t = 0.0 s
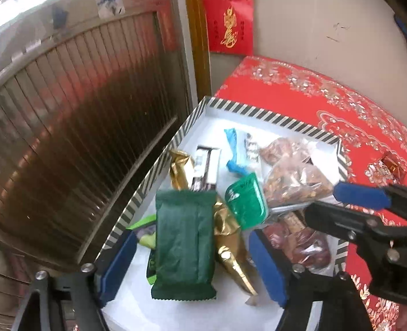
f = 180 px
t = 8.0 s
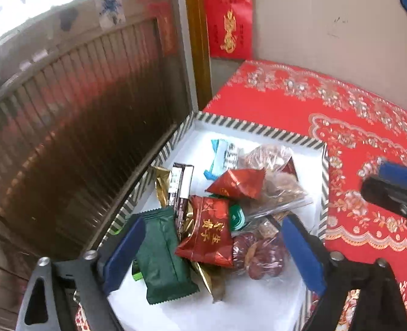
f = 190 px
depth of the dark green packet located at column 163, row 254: 16.2 centimetres
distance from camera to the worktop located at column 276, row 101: 38.2 centimetres
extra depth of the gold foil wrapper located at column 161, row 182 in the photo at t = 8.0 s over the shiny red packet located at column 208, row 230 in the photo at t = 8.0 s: 6.5 centimetres
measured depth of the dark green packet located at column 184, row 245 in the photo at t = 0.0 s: 12.9 centimetres
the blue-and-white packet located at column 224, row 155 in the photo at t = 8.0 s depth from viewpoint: 25.3 centimetres
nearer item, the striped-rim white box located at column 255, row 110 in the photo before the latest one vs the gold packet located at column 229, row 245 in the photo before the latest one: the gold packet
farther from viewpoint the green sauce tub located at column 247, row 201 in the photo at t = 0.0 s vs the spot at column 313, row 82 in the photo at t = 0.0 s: the spot at column 313, row 82 in the photo at t = 0.0 s
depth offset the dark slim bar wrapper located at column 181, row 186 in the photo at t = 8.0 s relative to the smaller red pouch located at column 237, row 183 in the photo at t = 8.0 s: 3.6 centimetres
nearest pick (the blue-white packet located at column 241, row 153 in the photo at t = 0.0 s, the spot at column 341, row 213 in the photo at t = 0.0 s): the spot at column 341, row 213 in the photo at t = 0.0 s
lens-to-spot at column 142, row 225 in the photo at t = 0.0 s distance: 15.8 centimetres
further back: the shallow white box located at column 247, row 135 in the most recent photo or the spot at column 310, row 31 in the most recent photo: the spot at column 310, row 31 in the most recent photo
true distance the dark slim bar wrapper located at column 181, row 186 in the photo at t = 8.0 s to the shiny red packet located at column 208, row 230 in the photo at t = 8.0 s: 6.4 centimetres
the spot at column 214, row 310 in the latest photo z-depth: 15.1 centimetres
